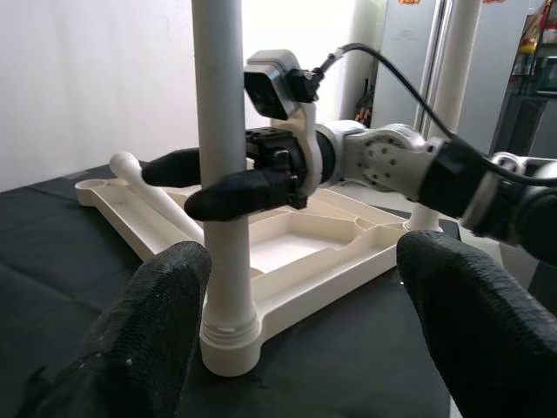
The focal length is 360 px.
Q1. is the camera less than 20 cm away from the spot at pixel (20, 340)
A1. no

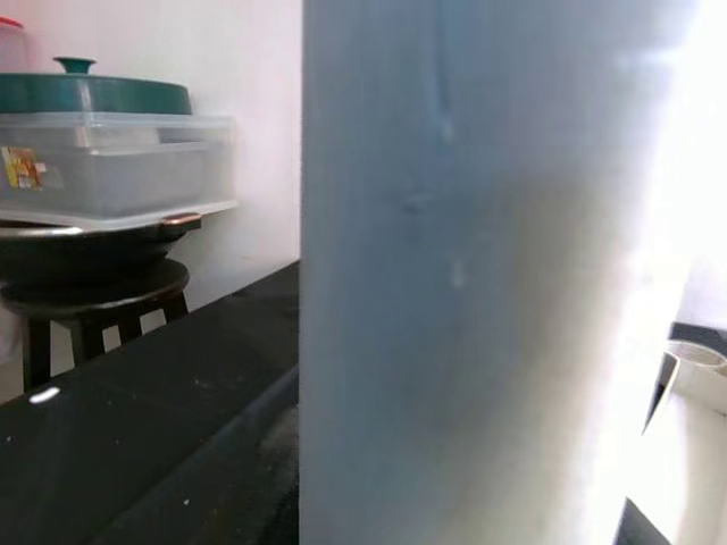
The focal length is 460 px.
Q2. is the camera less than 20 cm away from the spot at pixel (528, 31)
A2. yes

